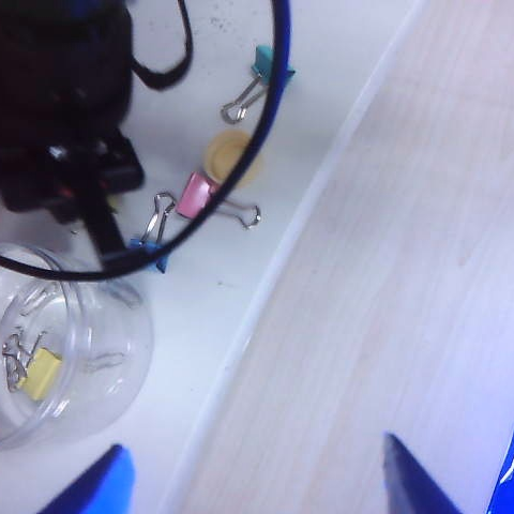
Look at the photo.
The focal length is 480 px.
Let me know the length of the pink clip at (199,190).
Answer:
about 0.026 m
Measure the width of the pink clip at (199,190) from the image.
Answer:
about 0.015 m
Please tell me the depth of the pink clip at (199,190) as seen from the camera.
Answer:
about 0.286 m
